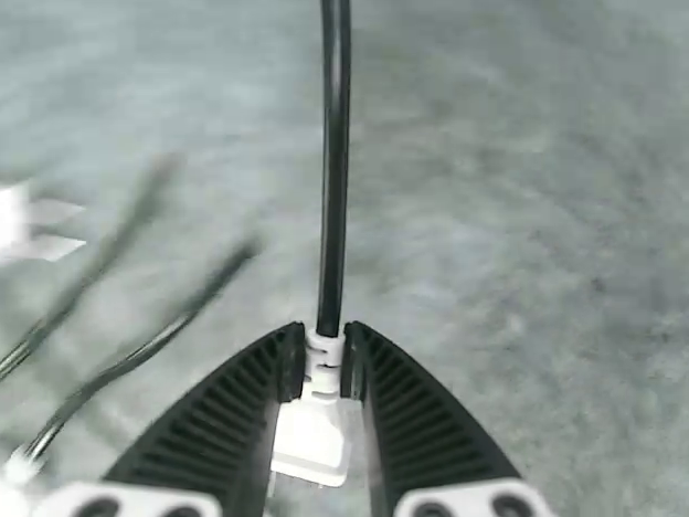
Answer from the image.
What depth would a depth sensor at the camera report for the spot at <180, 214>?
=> Relative to the camera, the spot at <180, 214> sits at a depth of 0.170 m.
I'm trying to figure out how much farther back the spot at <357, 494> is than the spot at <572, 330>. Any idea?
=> The spot at <357, 494> is farther from the camera than the spot at <572, 330> by 0.028 m.
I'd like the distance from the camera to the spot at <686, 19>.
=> The camera is separated from the spot at <686, 19> by 0.141 m.
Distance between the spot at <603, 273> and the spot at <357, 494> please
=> Going straight from the spot at <603, 273> to the spot at <357, 494> covers 0.123 m.
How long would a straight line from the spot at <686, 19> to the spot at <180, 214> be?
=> The spot at <180, 214> lies at a distance from the spot at <686, 19> of about 0.164 m.
